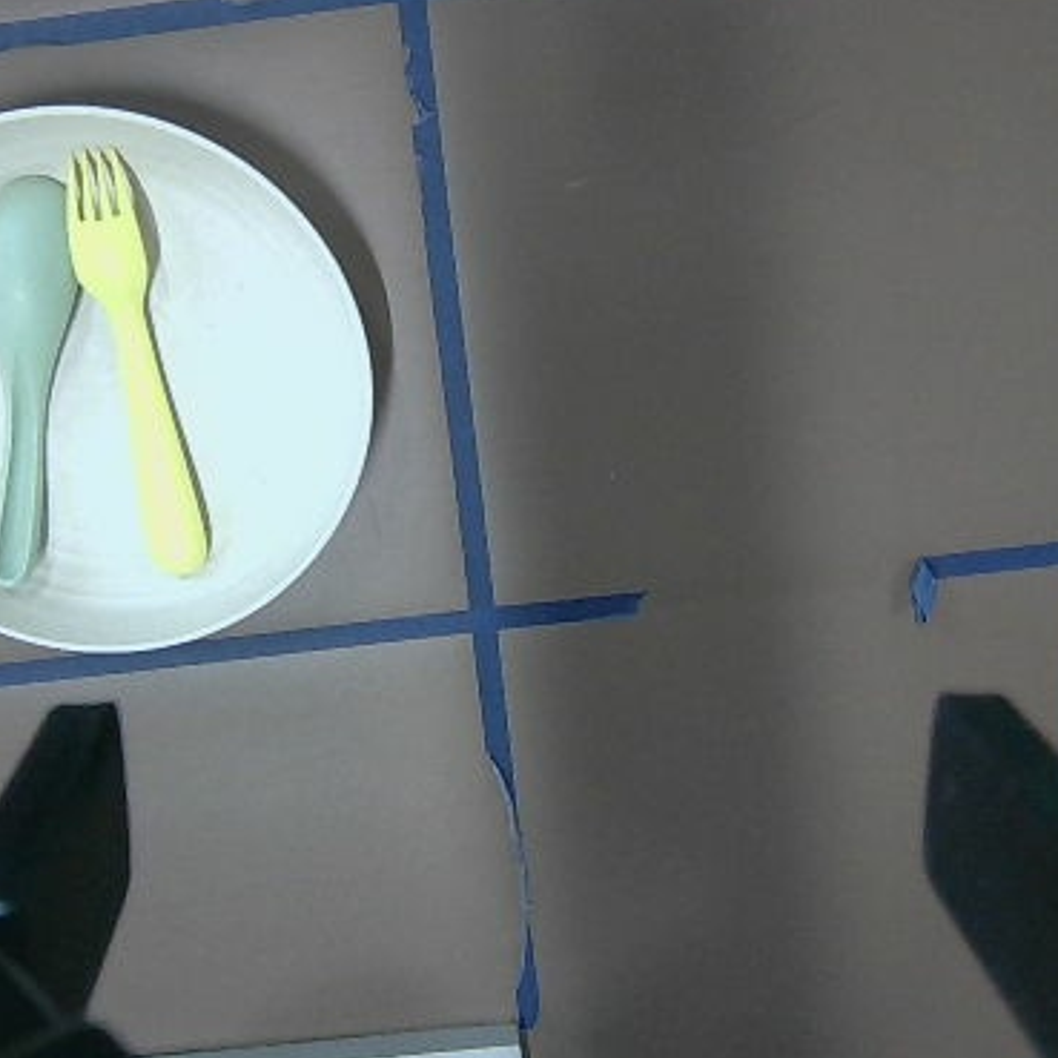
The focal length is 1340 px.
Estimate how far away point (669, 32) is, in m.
0.456
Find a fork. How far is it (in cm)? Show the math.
Pixel: (101, 199)
Endpoints: (89, 151), (177, 575)
Size in the image = √((177 − 89)² + (575 − 151)²) = 433 px
Actual size ≈ 15.6 cm
Distance = focal length × actual size / size in the image = 1340 × 15.6 / 433 = 48.3 cm
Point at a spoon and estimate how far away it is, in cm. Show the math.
Pixel: (24, 270)
Endpoints: (28, 179), (28, 574)
Size in the image = 574 − 179 = 395 px
Actual size ≈ 14.5 cm
Distance = focal length × actual size / size in the image = 1340 × 14.5 / 395 = 49.2 cm
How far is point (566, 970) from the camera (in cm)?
56.3
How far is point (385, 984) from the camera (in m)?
0.565
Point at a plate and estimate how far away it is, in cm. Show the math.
Pixel: (253, 316)
Endpoints: (88, 107), (88, 649)
Size in the image = 649 − 107 = 542 px
Actual size ≈ 19.6 cm
Distance = focal length × actual size / size in the image = 1340 × 19.6 / 542 = 48.5 cm
